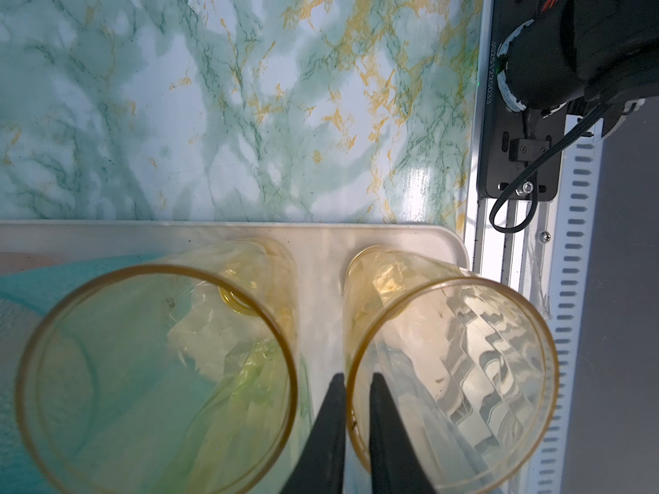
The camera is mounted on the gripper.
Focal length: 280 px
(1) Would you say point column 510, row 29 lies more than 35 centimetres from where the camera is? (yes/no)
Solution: No
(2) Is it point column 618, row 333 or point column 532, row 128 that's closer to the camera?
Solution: Point column 532, row 128
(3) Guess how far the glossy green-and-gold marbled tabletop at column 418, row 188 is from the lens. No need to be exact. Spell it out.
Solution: Twenty-three centimetres
